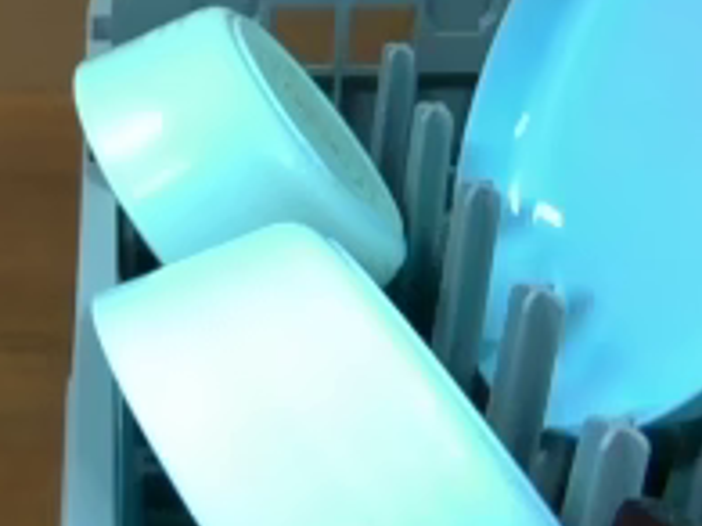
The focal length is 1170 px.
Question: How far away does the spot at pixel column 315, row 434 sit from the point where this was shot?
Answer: 20.3 cm.

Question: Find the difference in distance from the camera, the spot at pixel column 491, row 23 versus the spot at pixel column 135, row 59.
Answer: 15.9 cm.

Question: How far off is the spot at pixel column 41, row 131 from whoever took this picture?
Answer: 56.2 cm.

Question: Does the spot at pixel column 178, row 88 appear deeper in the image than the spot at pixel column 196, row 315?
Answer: Yep.

